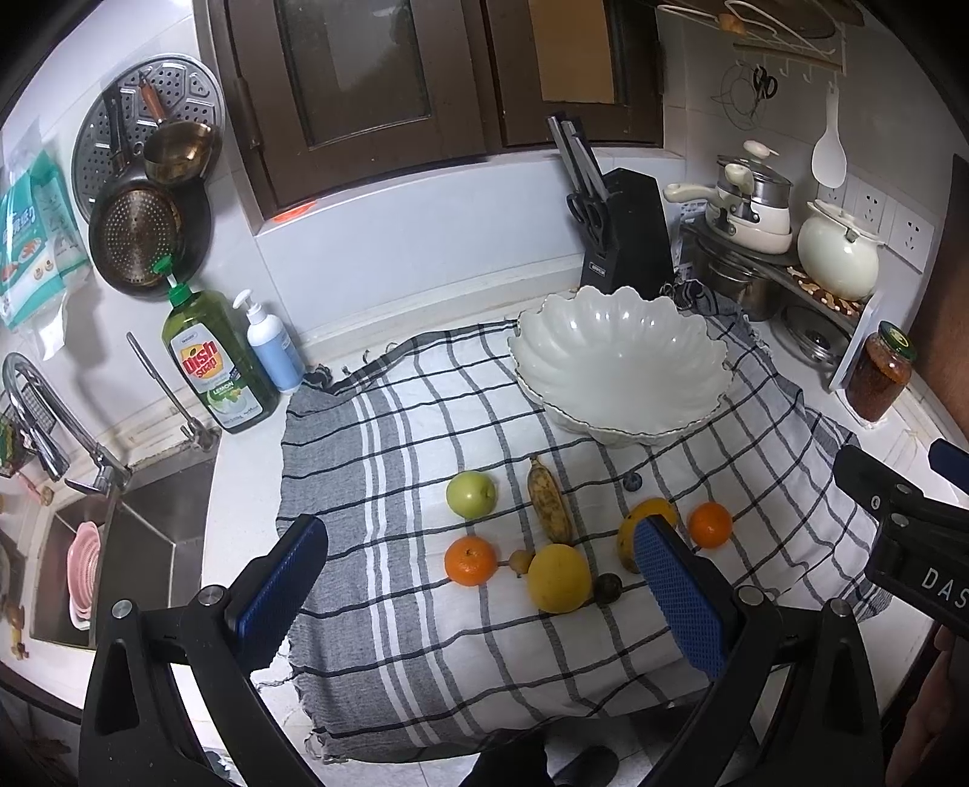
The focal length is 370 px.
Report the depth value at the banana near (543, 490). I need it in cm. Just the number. 35.9
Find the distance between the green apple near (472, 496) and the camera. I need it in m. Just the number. 0.349
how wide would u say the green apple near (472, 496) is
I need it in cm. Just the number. 4.9
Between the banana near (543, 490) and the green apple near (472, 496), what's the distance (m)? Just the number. 0.070
